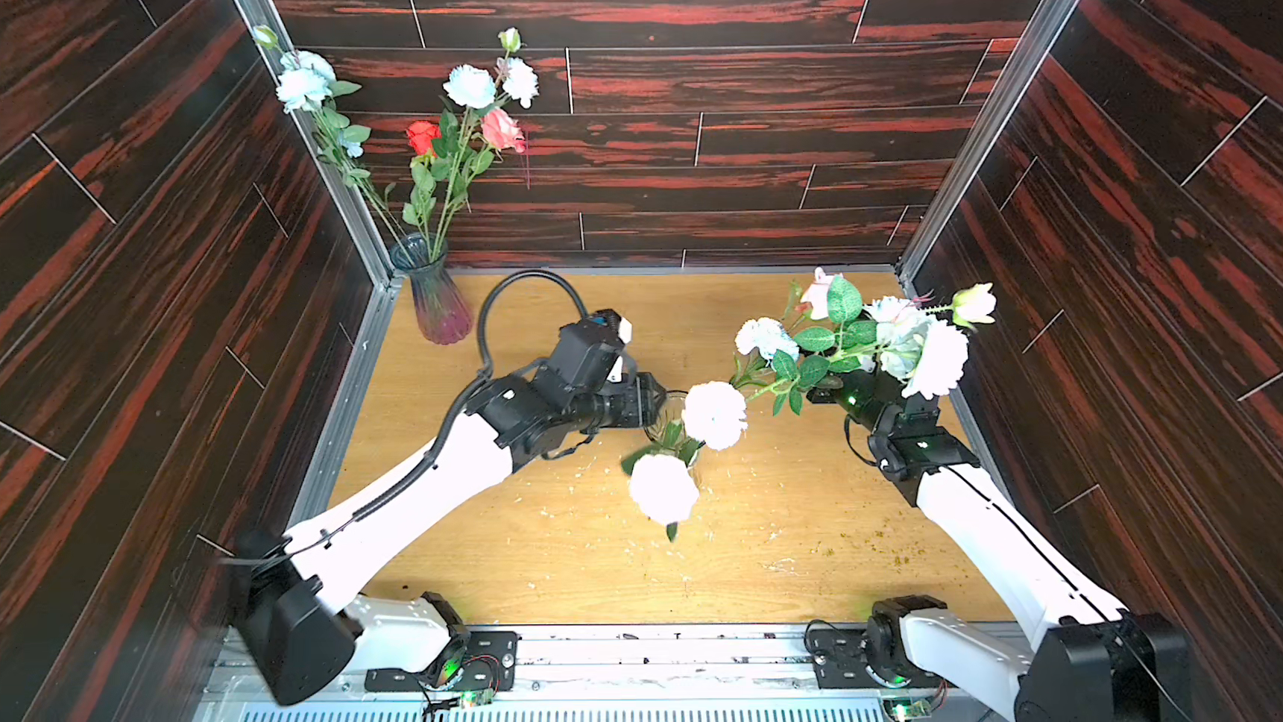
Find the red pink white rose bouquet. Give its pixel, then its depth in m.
(476, 123), 0.858 m
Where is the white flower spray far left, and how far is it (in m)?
(306, 80), 0.807 m
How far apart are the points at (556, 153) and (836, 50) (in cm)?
49.7
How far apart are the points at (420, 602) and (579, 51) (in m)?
0.808
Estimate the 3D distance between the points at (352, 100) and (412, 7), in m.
0.174
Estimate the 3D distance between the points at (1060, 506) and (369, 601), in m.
0.965
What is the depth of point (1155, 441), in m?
0.679
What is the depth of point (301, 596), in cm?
39.2
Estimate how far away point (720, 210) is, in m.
1.088
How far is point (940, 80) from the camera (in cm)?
91.5
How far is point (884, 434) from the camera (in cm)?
62.9
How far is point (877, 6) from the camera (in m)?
0.818
